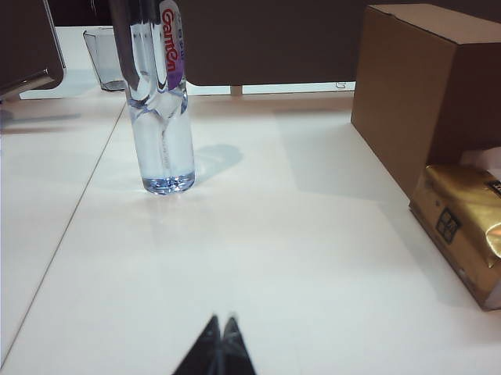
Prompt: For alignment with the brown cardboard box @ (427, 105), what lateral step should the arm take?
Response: 17.6 cm to the right

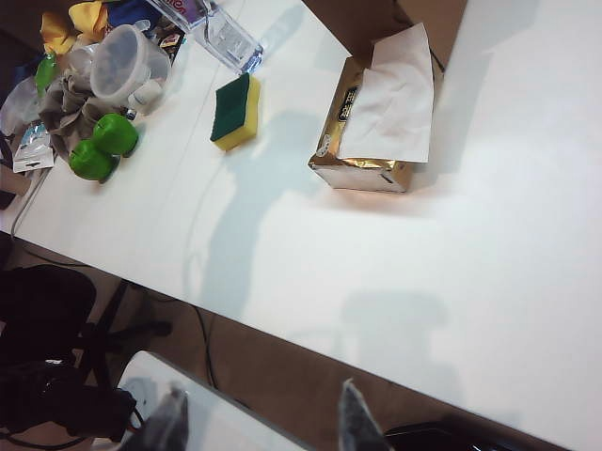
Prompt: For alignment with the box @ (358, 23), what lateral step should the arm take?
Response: 5.2 cm to the right

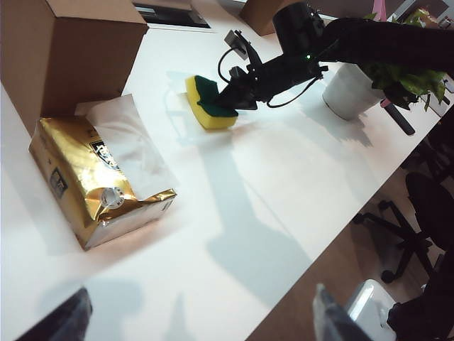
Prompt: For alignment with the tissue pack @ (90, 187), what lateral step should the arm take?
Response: 13.3 cm to the left

